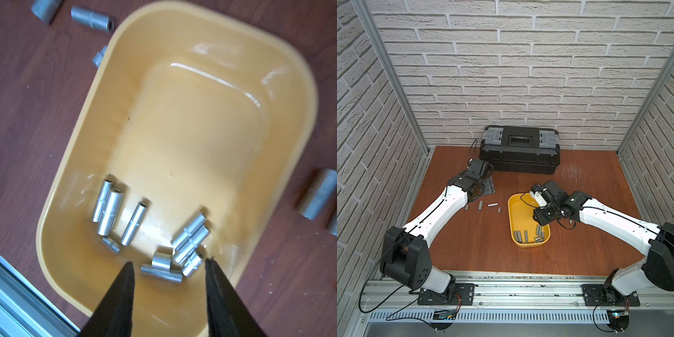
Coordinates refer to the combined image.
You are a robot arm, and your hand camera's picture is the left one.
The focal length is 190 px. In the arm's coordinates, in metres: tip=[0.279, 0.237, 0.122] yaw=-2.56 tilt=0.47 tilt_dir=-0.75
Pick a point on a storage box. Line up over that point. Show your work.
Storage box: pixel (189, 131)
Going straight down, the gripper lands at: (187, 216)
Error right in the picture ≈ 0.001 m
Error up in the picture ≈ 0.085 m
Picture right, in the arm's axes = (cos(yaw), sin(yaw)) = (cos(-2.56), sin(-2.56)) = (-0.836, -0.549)
Picture up, in the arm's axes = (-sin(yaw), cos(yaw)) = (0.549, -0.836)
Move = error right × picture right + error up × picture up = 0.001 × (-0.836, -0.549) + 0.085 × (0.549, -0.836) = (0.046, -0.072) m
Goal = tip + move = (0.279, 0.237) + (0.046, -0.072) = (0.325, 0.165) m
Distance to move = √(0.046² + (-0.072)²) = 0.085 m
Lined up before the move (within 0.02 m)? 0.085 ≥ 0.02, so no
